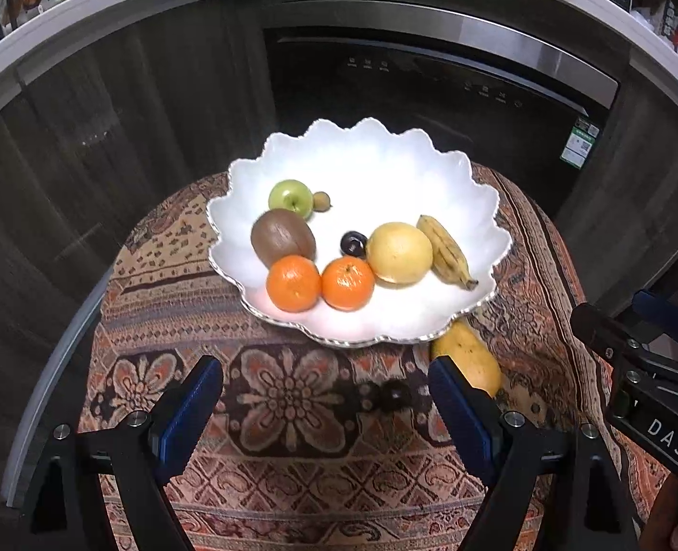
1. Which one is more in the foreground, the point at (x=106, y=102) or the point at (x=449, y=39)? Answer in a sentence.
In this photo, of the point at (x=106, y=102) and the point at (x=449, y=39), the one closer to the camera is the point at (x=106, y=102).
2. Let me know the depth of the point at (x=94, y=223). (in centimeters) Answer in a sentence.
The point at (x=94, y=223) appears at a camera distance of 30.7 cm.
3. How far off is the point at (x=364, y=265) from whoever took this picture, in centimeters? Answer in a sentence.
In camera coordinates, the point at (x=364, y=265) has a depth of 24.9 cm.
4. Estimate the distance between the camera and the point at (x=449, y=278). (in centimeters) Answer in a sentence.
From the viewpoint of this photo, the point at (x=449, y=278) is 25.3 cm away.
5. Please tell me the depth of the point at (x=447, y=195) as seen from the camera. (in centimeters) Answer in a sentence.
The camera depth at the point at (x=447, y=195) is 30.8 cm.
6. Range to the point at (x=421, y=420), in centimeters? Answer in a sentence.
The distance from the camera to the point at (x=421, y=420) is 21.3 cm.
